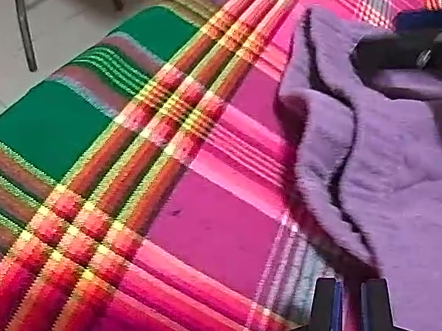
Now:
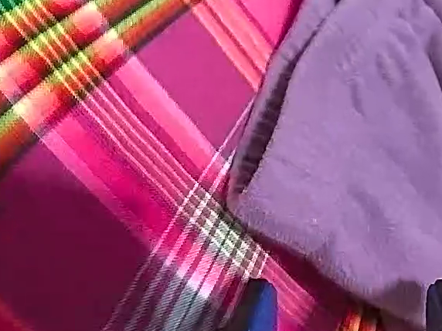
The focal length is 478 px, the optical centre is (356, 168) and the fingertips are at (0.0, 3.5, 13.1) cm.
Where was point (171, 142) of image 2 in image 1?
[271, 152]
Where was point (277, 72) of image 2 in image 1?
[327, 87]
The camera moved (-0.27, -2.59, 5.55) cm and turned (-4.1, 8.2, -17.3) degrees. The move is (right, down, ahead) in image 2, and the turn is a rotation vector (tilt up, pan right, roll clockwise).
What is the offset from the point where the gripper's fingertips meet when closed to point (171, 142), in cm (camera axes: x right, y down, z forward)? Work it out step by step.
In image 1: (271, 152)
Lens distortion: large, but it has little effect on this depth
Without the rotation = (271, 152) rotated by (4.1, -8.2, 17.3) degrees = (213, 81)
Disparity in y = 81 - 142 = -61 px
Pixels from centre = 81 - 168 = -87 px
Depth = (focal length * move down - pixels from centre * move ahead) / disparity = (478 * (-2.59) - (-87) * 5.55) / (-61) = (-1238.02 - (-482.85)) / (-61) = -755.17 / (-61) = 12.4 cm
Right of the camera ~ -5.1 cm
Down from the camera ~ -0.7 cm
Offset = (right, down, depth) - fingertips = (-5.1, -0.7, 12.4) - (0.0, 3.5, 13.1) = (-5.1, -4.2, -0.7) cm
If I closed now, would that point be between the fingertips? no
